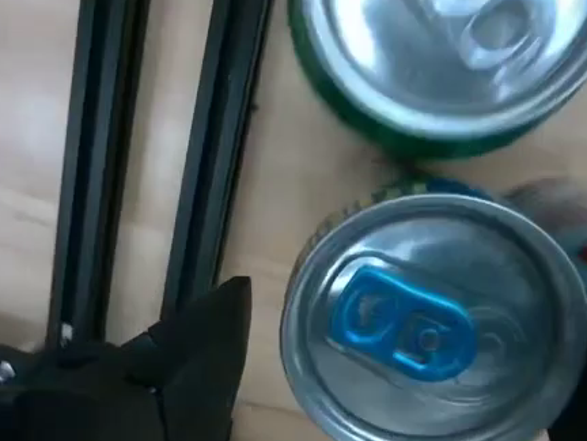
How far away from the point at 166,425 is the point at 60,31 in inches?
8.05

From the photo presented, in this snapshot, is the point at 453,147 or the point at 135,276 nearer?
the point at 453,147

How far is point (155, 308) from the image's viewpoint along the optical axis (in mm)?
230

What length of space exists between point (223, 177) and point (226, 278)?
0.174 feet

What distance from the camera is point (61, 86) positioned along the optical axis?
0.695 feet

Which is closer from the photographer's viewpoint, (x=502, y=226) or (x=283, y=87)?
(x=502, y=226)

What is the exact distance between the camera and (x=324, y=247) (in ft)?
0.252

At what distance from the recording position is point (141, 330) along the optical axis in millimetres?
233

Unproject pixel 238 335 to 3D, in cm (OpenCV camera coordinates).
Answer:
(-1.1, 2.4, 9.2)

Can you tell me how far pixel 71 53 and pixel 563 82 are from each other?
208 mm

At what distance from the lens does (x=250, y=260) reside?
218mm

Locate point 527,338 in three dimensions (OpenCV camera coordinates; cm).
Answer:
(4.1, 2.1, 7.5)

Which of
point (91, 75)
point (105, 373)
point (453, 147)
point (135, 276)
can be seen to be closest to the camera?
point (105, 373)

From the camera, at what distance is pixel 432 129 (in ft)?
0.263

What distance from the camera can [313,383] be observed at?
0.264 feet

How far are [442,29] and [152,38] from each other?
0.163 metres

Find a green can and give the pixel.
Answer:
[453,53]

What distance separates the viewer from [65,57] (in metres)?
0.209
